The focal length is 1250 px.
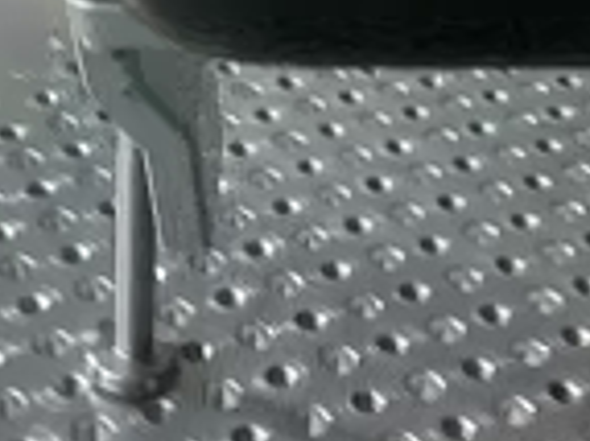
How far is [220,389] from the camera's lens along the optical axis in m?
0.276

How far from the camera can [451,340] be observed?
298 millimetres

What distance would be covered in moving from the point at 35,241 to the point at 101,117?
60mm

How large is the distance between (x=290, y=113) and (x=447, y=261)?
0.248 feet

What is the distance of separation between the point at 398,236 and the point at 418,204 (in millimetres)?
16

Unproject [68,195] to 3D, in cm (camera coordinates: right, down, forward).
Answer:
(-5.8, -0.6, 32.4)

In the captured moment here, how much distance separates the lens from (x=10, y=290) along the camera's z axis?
0.294 metres

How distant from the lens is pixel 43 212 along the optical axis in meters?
0.318

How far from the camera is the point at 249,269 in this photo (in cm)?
30.6

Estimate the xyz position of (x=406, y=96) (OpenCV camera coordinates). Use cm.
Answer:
(3.4, -3.7, 37.7)

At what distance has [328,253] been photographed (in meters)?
0.314

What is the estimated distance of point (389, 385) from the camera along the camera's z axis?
0.279m

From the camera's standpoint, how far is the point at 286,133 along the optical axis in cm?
35.6

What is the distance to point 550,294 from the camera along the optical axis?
1.016 ft

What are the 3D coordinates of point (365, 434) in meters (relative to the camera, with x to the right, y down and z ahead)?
(0.015, 0.045, 0.267)
